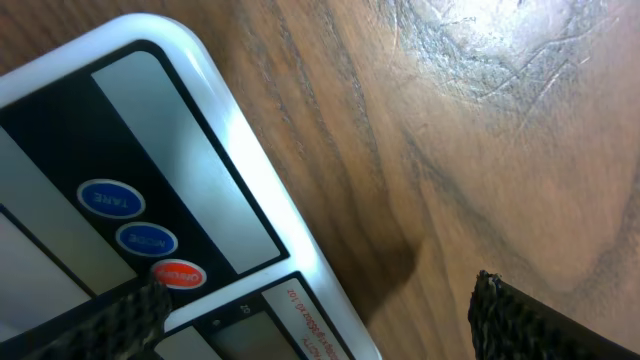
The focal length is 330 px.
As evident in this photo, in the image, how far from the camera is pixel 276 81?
3.65 inches

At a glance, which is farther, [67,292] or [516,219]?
[516,219]

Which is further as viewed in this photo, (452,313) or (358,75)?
(452,313)

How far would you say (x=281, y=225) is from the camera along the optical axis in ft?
0.31

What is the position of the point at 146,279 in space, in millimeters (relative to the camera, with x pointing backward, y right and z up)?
(-89, -48, -27)

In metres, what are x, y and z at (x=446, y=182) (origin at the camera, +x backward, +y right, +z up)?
(-0.108, 0.041, -0.001)

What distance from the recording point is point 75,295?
3.68 inches

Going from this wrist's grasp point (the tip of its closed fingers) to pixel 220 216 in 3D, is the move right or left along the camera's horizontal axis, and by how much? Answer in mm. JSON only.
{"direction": "left", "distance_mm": 28}

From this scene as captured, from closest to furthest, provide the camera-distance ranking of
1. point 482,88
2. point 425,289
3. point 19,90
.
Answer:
point 19,90
point 482,88
point 425,289

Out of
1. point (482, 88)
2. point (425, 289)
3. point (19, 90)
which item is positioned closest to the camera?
point (19, 90)

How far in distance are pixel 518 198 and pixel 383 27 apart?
74 mm

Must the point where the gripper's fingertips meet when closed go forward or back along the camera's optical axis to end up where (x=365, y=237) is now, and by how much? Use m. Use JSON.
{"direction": "forward", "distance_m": 0.021}

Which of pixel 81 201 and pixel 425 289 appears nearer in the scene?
pixel 81 201

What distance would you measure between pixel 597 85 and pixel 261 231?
0.360 ft

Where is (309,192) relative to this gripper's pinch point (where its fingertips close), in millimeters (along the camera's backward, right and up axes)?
(-12, -3, 30)

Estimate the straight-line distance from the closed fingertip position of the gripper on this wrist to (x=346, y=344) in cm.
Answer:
3.4

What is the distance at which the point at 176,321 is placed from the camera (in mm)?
102

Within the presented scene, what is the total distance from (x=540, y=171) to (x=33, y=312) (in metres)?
0.16

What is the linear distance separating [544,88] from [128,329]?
0.13 metres

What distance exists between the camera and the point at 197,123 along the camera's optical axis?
3.18 inches

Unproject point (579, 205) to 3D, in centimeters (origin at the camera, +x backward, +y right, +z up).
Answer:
(-11.4, 9.1, -0.9)

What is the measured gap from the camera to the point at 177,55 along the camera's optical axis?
0.247 feet

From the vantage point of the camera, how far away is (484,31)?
90mm

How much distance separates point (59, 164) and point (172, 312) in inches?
2.09

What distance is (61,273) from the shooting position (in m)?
0.09

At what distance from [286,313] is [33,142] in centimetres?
8.4

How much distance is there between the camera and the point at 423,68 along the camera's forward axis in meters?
0.09
